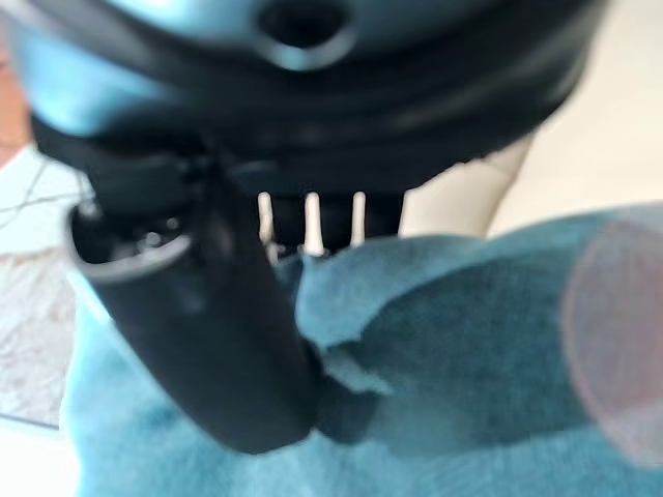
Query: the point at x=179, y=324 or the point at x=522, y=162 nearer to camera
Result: point at x=179, y=324
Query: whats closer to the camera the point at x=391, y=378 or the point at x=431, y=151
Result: point at x=431, y=151
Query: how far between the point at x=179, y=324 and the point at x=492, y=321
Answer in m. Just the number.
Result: 0.074
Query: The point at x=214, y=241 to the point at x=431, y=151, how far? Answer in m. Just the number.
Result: 0.044
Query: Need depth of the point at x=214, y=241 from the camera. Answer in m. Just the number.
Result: 0.059
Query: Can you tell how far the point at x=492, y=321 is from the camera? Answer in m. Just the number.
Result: 0.081
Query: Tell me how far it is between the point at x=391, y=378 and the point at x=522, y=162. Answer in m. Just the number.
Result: 0.556
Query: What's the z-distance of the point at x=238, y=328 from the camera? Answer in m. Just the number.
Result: 0.067
